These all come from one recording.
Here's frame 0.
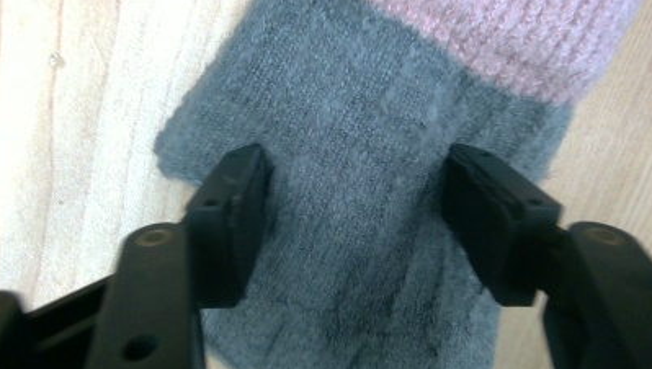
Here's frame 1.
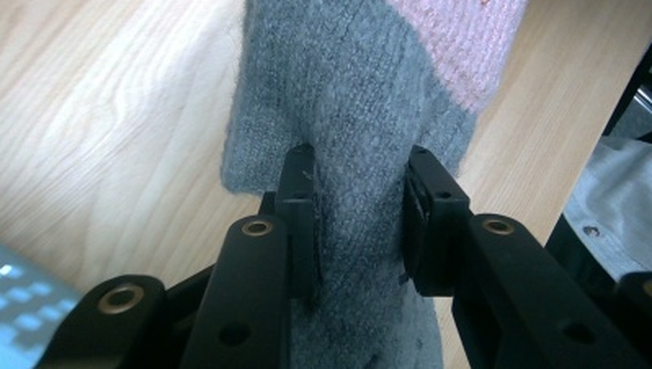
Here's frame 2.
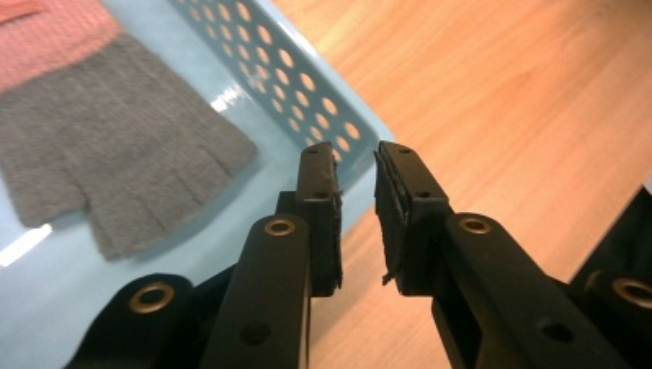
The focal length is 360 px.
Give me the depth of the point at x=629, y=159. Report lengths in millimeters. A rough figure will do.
about 275 mm
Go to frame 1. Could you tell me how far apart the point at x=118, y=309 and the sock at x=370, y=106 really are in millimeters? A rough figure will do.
about 66 mm
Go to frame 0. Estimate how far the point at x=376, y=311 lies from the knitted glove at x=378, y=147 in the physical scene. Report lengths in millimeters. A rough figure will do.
about 46 mm
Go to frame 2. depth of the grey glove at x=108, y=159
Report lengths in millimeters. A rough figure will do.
about 196 mm
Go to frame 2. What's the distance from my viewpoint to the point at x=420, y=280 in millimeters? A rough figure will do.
about 86 mm
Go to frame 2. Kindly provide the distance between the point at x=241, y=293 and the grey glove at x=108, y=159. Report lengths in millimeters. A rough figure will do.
about 176 mm
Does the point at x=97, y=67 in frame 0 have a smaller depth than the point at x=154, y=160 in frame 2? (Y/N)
Y
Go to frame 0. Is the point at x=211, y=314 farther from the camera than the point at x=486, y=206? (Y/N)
Y
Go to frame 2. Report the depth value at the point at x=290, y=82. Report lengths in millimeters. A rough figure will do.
about 172 mm
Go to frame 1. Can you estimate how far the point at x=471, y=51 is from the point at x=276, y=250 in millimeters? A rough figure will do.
about 76 mm
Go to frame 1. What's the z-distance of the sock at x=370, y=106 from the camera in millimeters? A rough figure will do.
about 88 mm
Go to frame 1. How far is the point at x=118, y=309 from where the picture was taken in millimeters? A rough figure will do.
about 57 mm
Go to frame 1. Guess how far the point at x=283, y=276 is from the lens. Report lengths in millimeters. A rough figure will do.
about 61 mm
